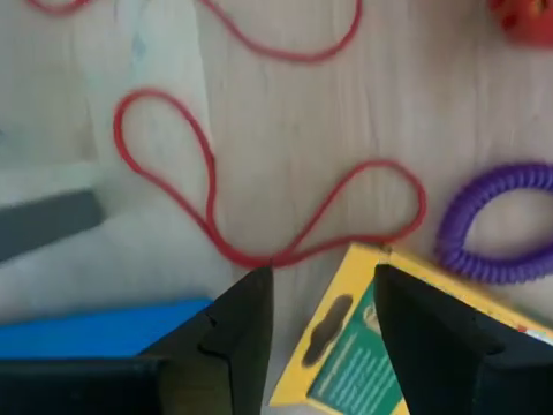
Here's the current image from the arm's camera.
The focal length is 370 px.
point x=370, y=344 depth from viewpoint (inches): 5.9
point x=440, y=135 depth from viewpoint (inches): 5.0
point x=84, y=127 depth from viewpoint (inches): 5.6
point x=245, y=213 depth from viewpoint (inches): 5.6
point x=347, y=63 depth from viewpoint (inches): 4.9
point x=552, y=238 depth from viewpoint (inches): 5.1
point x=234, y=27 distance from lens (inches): 5.0
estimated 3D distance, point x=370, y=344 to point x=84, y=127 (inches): 5.5
